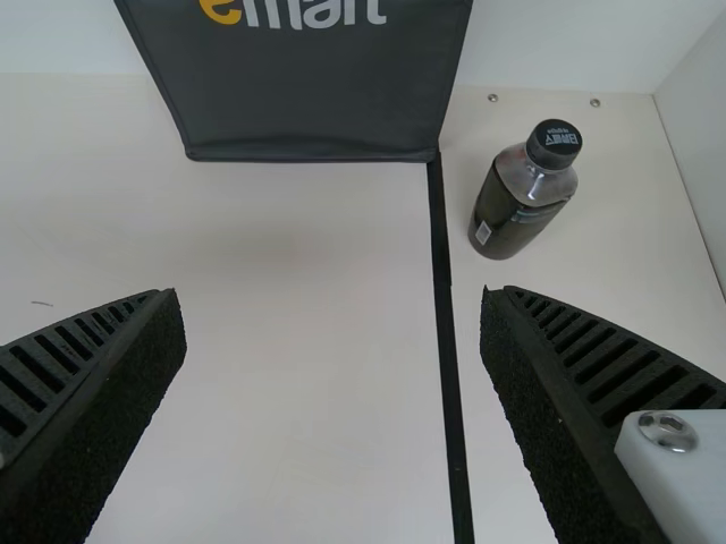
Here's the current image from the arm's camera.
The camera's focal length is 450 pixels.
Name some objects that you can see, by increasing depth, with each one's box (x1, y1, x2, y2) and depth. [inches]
dark plastic bottle: [468, 119, 582, 260]; 14.7 in
black emart bag: [116, 0, 471, 162]; 16.5 in

